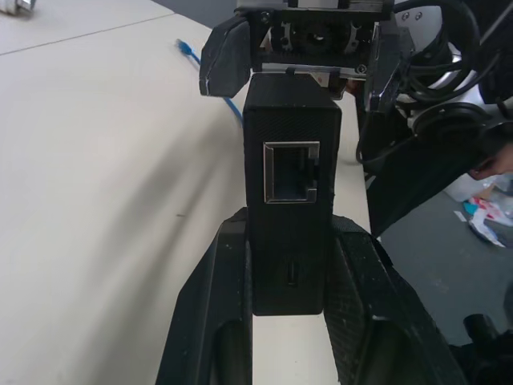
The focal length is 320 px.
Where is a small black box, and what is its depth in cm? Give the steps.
Position in the image: (292, 118)
Endpoints: (246, 194), (333, 194)
Span in the image = 333 - 246 = 87 px
Actual span ~ 2.1 cm
Distance = focal length * actual span / span in the image = 320 * 2.1 / 87 = 7.7 cm
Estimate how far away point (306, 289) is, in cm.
8.3
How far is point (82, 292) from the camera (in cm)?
15.9
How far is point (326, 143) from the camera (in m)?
0.07
